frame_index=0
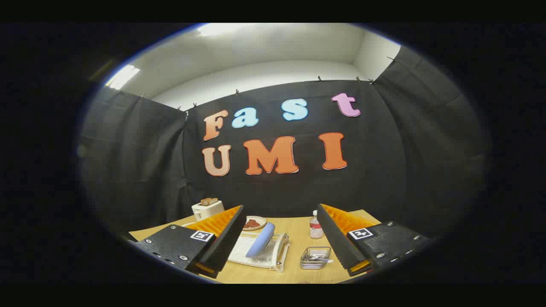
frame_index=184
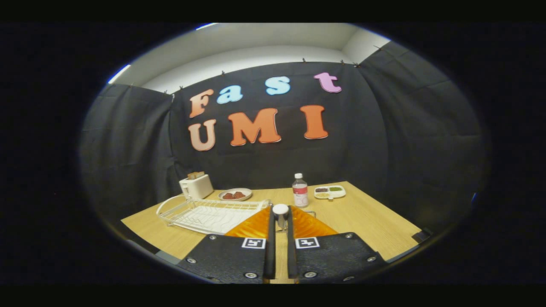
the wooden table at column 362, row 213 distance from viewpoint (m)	0.433
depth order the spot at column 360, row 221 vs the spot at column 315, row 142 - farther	spot at column 315, row 142
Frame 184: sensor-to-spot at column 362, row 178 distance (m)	0.805
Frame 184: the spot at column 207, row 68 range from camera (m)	0.909
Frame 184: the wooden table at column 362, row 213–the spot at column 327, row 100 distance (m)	0.755
